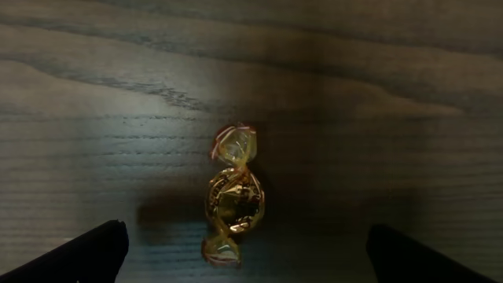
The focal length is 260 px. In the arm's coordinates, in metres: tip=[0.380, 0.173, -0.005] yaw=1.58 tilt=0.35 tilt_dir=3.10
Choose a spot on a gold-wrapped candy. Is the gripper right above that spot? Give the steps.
Gold-wrapped candy: pixel (234, 196)
Where the gripper would land: (250, 223)
Offset right in the image ~ -0.006 m
Offset up in the image ~ 0.011 m
Image right, in the arm's axes = (cos(yaw), sin(yaw)) = (cos(1.58), sin(1.58)) = (-0.009, 1.000)
Image up, in the arm's axes = (-sin(yaw), cos(yaw)) = (-1.000, -0.009)
Move = offset right * image right + offset up * image up = -0.006 * (-0.009, 1.000) + 0.011 * (-1.000, -0.009) = (-0.011, -0.006) m
New position = tip + move = (0.380, 0.173) + (-0.011, -0.006) = (0.369, 0.167) m
Distance to move = sqrt((-0.011)**2 + (-0.006)**2) = 0.013 m
Lined up (within 0.02 m)? 0.013 < 0.02, so yes
